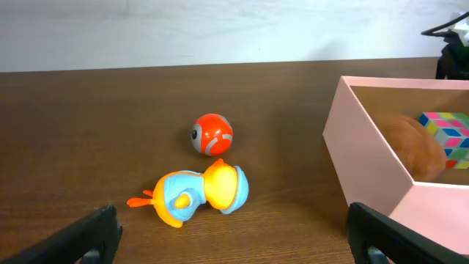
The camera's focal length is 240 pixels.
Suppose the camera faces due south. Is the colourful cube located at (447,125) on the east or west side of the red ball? west
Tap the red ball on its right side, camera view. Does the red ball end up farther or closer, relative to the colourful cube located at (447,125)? farther
